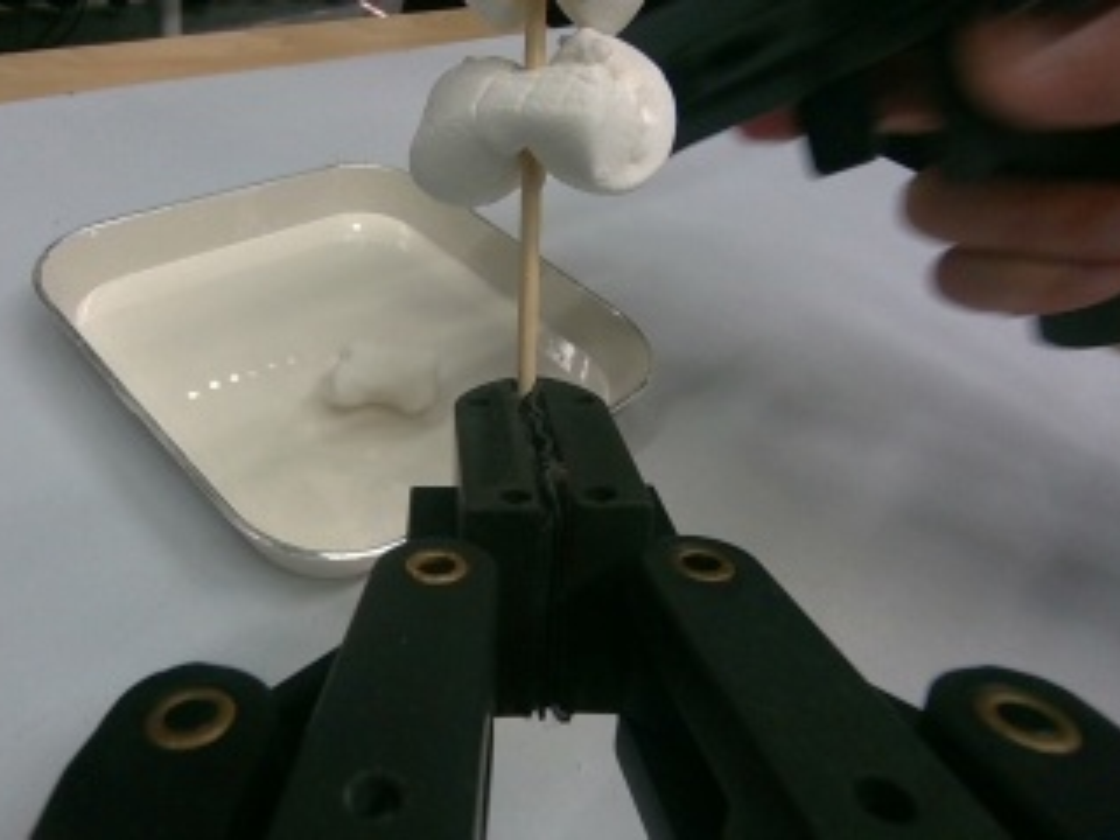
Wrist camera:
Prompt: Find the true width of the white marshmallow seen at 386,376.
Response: 18 mm.

